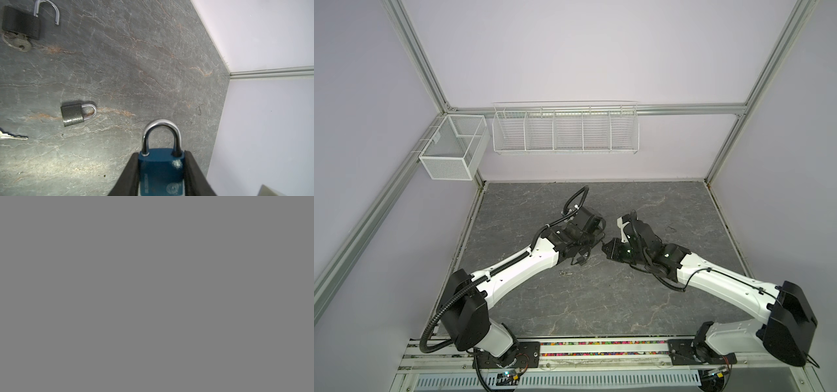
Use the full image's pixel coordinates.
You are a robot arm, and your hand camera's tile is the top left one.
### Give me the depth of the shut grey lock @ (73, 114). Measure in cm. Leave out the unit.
18.6

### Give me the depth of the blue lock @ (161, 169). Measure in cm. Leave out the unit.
7.7

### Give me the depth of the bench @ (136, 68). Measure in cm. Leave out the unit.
26.8

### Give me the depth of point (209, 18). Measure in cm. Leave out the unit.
44.2

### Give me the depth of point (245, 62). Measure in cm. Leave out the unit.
58.9

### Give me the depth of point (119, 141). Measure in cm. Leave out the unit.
25.2

